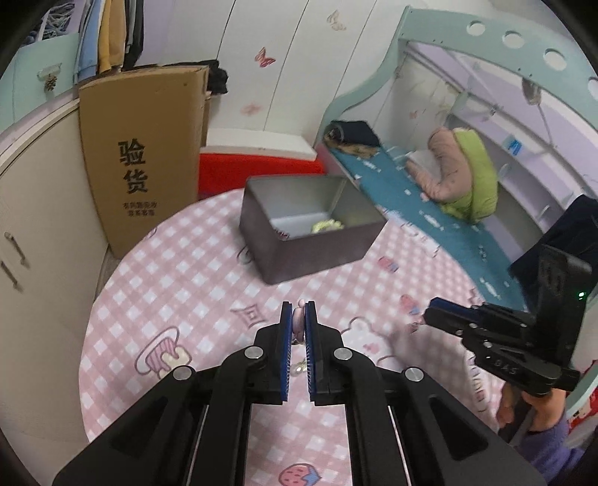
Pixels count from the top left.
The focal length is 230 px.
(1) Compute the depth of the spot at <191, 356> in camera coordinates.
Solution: From the viewpoint of this photo, the spot at <191, 356> is 16.3 centimetres away.
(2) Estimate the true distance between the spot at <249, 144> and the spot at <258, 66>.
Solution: The distance separating the spot at <249, 144> and the spot at <258, 66> is roughly 52.0 centimetres.
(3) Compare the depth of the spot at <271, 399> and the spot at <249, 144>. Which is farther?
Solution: Checking the spot at <271, 399> against the spot at <249, 144>, the farther from the camera turns out to be the spot at <249, 144>.
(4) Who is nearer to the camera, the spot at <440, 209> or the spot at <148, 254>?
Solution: The nearer to the camera, of the spot at <440, 209> and the spot at <148, 254>, is the spot at <148, 254>.
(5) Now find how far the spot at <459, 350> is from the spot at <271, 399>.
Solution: The estimated distance from the spot at <459, 350> to the spot at <271, 399> is 29.5 centimetres.
